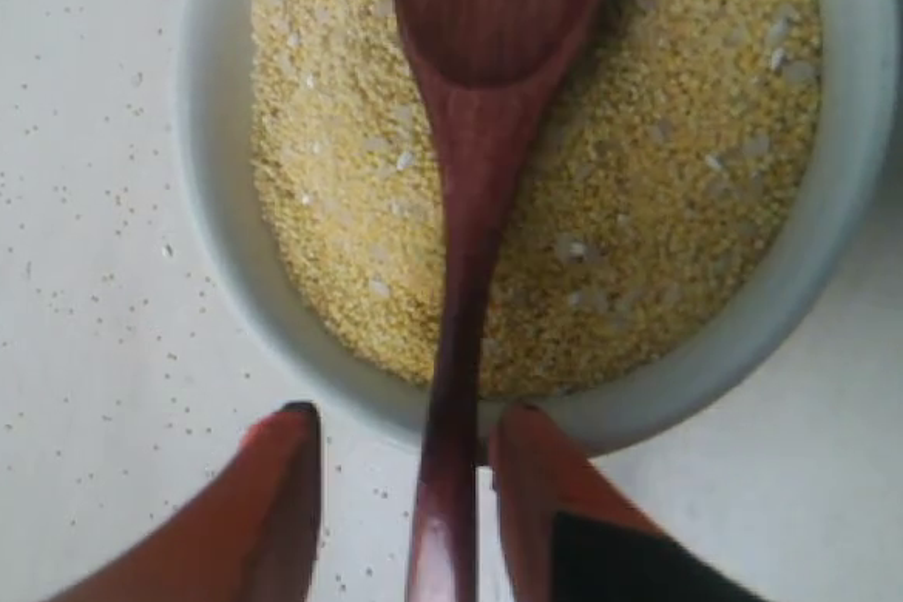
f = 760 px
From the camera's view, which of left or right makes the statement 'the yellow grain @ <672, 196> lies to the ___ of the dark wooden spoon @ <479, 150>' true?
Right
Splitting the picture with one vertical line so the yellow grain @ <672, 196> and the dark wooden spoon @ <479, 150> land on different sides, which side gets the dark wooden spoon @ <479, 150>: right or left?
Left
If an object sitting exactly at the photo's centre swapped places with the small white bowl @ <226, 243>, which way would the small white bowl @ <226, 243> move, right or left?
Right
